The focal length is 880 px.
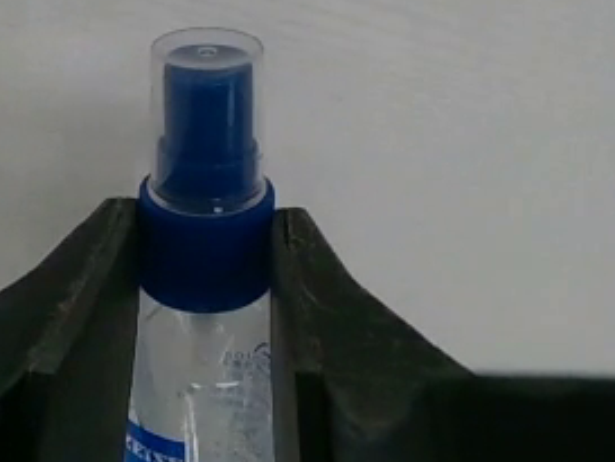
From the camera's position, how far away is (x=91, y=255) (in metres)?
0.116

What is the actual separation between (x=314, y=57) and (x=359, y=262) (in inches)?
2.33

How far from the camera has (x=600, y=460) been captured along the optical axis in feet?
0.113

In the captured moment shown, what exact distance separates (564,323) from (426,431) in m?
0.258

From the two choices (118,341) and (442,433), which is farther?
(118,341)

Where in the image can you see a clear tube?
(194, 436)

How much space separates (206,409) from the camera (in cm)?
14.8

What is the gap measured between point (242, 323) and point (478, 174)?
0.131 metres

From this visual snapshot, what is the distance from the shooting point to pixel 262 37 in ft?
0.694

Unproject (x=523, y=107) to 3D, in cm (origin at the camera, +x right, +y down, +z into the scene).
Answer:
(6.1, -3.6, 25.5)

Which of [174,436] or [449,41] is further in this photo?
[449,41]

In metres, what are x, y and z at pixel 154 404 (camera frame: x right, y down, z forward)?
(-0.025, 0.028, 0.147)

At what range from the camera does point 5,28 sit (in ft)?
0.602

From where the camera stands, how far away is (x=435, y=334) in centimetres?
26.6

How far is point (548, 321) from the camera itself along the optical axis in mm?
286

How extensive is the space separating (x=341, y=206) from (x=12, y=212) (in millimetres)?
86

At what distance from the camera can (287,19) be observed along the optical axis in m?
0.213
